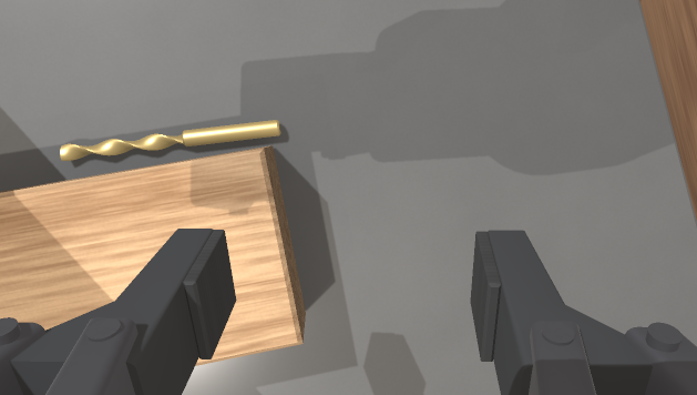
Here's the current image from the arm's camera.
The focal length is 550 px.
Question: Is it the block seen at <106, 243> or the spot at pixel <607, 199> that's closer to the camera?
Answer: block seen at <106, 243>

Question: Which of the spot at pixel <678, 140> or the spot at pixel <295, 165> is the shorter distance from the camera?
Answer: spot at pixel <295, 165>

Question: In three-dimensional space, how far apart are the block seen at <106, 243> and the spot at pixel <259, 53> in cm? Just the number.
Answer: 7.5

